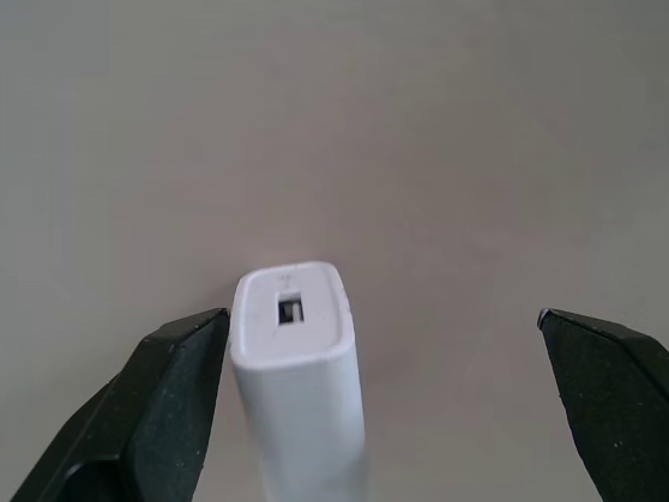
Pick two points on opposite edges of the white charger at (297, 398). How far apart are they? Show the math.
Actual span ≈ 2.2 cm
Edges: (244, 405), (359, 391)
Span in pixels = √((359 - 244)² + (405 - 391)²) = 116 px
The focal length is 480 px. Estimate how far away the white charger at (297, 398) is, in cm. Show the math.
Depth = focal length · actual span / span in pixels = 480 · 2.2 / 116 = 9.1 cm
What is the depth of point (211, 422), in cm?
9.0
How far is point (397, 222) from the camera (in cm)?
11.7
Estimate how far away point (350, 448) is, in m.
0.095
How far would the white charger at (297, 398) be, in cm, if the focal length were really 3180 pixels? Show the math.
Depth = focal length · actual span / span in pixels = 3180 · 2.2 / 116 = 60.3 cm
